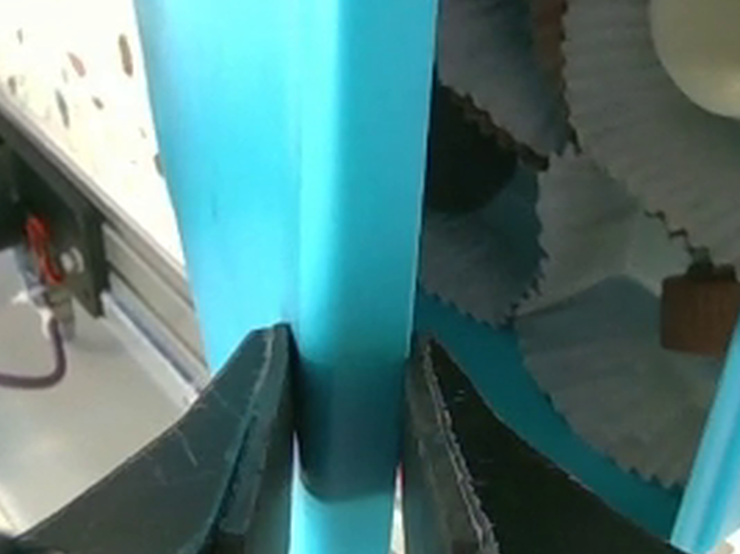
1. I want to know how far the point at [677, 436] is from the camera.
23.5 cm.
2. I want to know how far the point at [633, 62] is from the camera.
20.6 cm.
3. I want to know how far the point at [503, 209] is from the camera.
27.8 cm.
